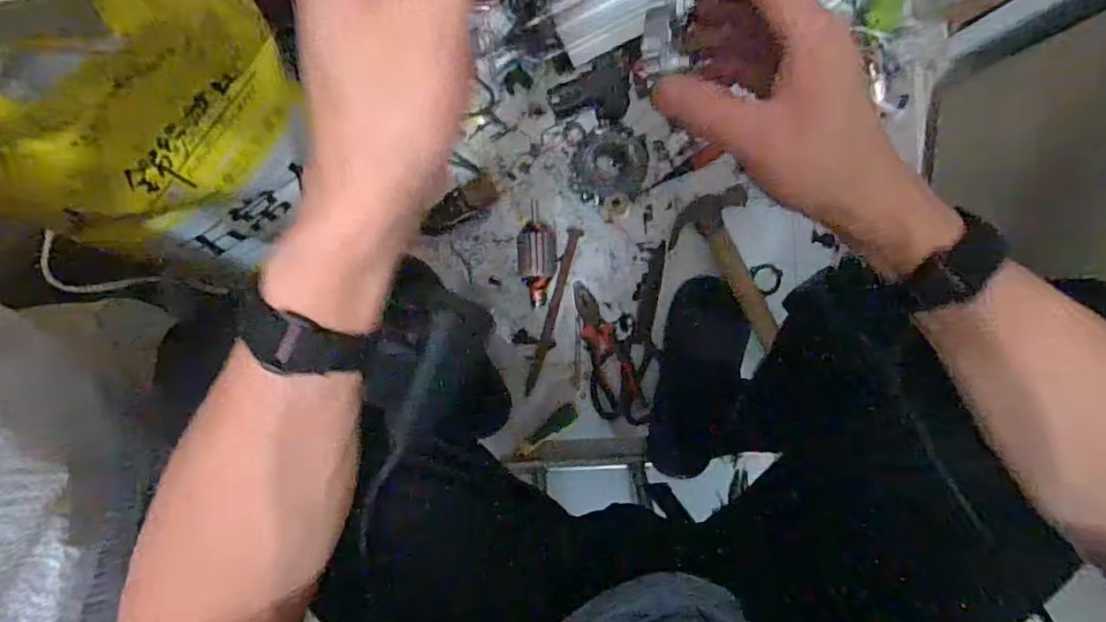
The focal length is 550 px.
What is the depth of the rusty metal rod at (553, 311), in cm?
78.5
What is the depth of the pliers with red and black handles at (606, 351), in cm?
78.7
